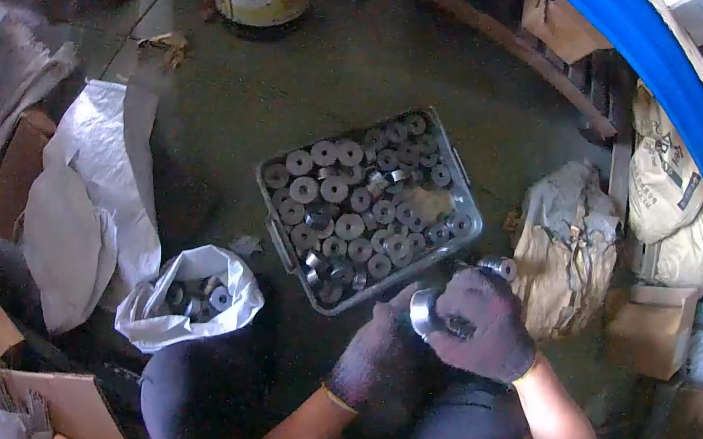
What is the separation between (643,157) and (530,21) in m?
0.63

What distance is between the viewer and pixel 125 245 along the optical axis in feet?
1.69

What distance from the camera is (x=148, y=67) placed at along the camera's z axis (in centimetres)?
61.3

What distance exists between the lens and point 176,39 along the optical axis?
633 millimetres

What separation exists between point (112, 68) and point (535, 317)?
1.27 m

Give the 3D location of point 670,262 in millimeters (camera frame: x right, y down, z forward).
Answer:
(1293, 179, 828)

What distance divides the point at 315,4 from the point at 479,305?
2.433 feet

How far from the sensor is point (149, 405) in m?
0.24

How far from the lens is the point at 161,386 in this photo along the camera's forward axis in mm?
262

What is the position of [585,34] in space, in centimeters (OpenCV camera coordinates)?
(58.8, -48.0, 56.7)

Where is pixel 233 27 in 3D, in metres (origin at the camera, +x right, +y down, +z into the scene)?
(-0.290, -0.458, 0.645)

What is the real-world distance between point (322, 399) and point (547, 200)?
0.76 m

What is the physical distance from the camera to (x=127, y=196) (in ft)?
1.71

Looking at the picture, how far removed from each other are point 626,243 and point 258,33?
4.696 feet

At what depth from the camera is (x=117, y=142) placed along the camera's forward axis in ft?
1.84

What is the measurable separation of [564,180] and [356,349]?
80.6 cm

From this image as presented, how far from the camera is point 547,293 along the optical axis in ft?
2.35

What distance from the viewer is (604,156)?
864 mm
